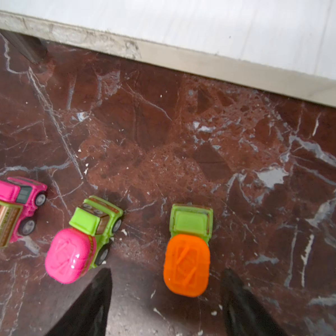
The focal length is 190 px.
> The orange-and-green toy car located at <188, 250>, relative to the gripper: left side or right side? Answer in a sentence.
To grasp the orange-and-green toy car located at <188, 250>, the jaws have to slide right.
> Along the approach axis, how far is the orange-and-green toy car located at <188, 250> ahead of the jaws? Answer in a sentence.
The forward offset of the orange-and-green toy car located at <188, 250> from the gripper's fingertips along the tool axis is 1.4 centimeters.
